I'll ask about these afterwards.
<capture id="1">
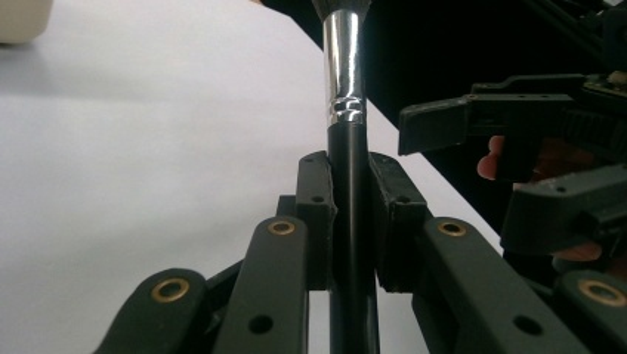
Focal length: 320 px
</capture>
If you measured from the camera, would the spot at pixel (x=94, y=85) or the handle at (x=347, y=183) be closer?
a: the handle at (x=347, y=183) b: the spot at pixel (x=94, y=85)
a
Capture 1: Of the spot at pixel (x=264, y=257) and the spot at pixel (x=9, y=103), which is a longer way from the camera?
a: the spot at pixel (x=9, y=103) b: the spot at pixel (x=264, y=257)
a
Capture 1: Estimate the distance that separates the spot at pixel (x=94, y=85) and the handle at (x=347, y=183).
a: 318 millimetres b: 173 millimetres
b
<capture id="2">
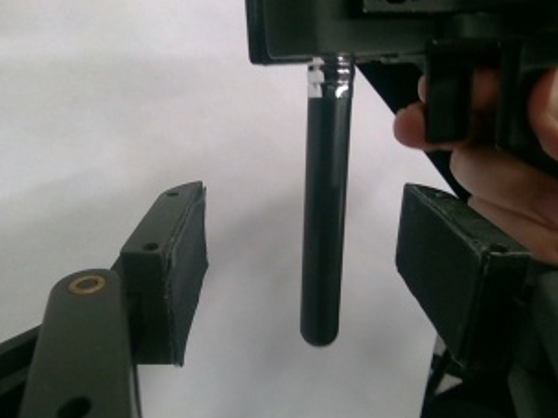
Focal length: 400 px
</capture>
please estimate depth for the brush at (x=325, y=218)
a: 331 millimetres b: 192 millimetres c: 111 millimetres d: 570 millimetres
c
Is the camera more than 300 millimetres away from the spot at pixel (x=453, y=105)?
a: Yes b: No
b
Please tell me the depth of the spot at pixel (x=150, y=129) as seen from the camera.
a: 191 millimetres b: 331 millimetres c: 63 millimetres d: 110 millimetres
a
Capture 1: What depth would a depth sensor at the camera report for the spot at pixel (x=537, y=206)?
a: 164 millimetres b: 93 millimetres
b
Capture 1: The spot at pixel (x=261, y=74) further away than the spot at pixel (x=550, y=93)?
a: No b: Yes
b
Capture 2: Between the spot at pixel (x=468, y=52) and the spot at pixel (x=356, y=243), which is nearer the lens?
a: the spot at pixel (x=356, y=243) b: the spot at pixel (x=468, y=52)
b
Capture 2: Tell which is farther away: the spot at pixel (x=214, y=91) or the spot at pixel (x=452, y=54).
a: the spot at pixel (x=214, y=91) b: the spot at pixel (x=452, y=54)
a
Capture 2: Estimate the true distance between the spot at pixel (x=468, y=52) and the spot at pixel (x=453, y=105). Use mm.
18 millimetres
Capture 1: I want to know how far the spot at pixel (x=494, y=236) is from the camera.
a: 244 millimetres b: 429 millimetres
b
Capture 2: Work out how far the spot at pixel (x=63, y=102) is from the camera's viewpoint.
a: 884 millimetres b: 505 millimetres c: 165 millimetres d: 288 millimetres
c
